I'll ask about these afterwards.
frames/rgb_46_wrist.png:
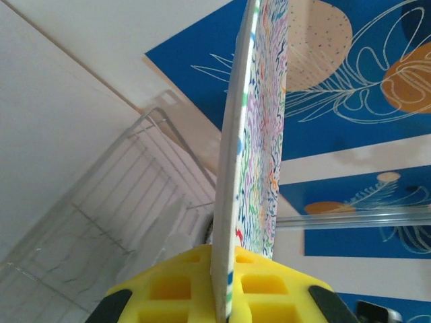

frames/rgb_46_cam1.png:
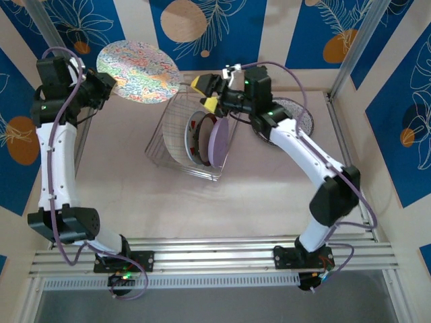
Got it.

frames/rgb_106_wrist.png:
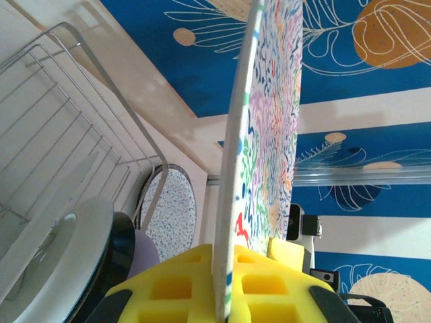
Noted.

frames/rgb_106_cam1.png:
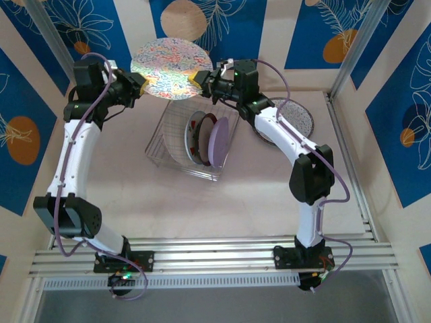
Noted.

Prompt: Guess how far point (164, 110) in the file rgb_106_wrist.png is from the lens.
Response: The depth of point (164, 110) in the file rgb_106_wrist.png is 63.1cm.

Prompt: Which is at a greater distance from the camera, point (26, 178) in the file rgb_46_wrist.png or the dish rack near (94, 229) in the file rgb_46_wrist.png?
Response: As for point (26, 178) in the file rgb_46_wrist.png and the dish rack near (94, 229) in the file rgb_46_wrist.png, the farther away is the dish rack near (94, 229) in the file rgb_46_wrist.png.

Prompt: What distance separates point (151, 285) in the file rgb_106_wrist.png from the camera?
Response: The z-distance from the camera to point (151, 285) in the file rgb_106_wrist.png is 6.6cm.

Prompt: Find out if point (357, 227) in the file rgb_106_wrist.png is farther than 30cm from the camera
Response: Yes

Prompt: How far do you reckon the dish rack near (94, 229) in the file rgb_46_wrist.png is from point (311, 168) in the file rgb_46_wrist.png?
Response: distance from the dish rack near (94, 229) in the file rgb_46_wrist.png to point (311, 168) in the file rgb_46_wrist.png is roughly 53.7cm

